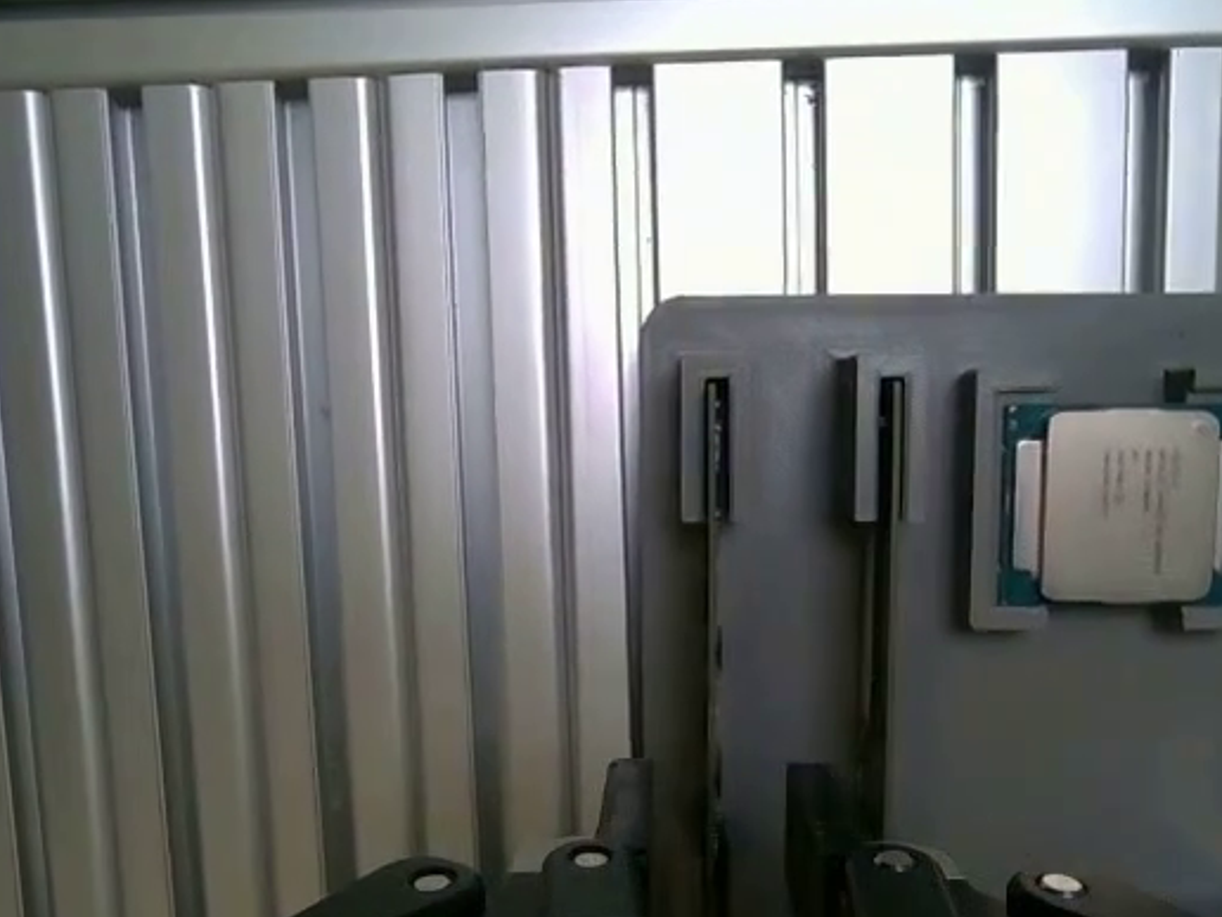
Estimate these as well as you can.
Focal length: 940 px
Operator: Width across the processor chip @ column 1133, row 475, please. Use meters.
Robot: 0.038 meters
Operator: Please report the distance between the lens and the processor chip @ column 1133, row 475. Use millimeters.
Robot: 200 millimeters
